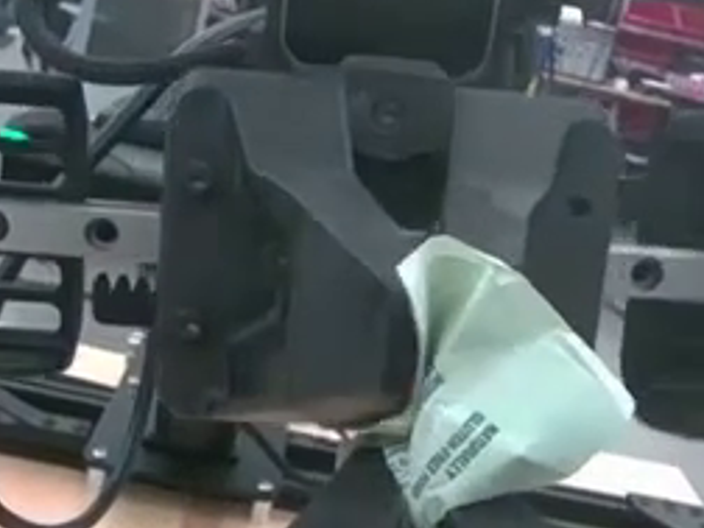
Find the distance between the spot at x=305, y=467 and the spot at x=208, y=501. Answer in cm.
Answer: 7 centimeters
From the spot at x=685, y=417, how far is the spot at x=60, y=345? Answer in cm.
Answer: 12 centimeters
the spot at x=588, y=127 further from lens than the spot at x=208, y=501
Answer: no
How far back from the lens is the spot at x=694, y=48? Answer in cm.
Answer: 468 centimeters
